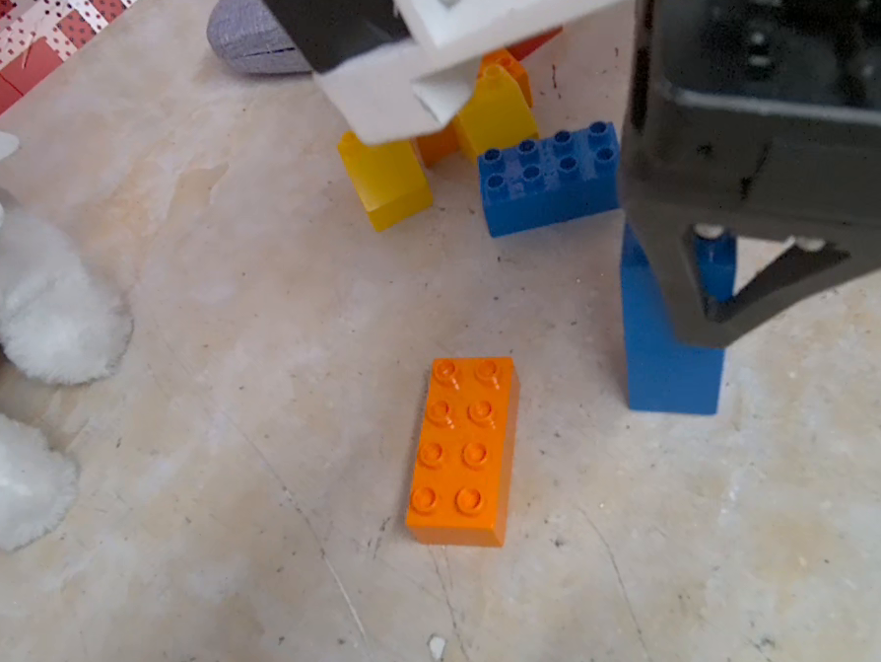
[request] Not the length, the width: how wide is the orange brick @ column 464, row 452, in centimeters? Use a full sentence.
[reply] From the image, the width of the orange brick @ column 464, row 452 is estimated at 3.4 cm.
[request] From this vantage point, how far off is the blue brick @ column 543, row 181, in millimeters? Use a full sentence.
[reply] From the viewpoint of this photo, the blue brick @ column 543, row 181 is 290 mm away.
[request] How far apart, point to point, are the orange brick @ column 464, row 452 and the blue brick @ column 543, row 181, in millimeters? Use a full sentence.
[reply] The orange brick @ column 464, row 452 and the blue brick @ column 543, row 181 sit about 124 mm from each other.
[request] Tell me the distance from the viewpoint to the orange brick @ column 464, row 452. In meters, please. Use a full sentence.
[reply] In this image, the depth of the orange brick @ column 464, row 452 is roughly 0.234 m.
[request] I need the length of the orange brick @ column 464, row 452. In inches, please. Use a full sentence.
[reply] The length of the orange brick @ column 464, row 452 is about 2.6 in.
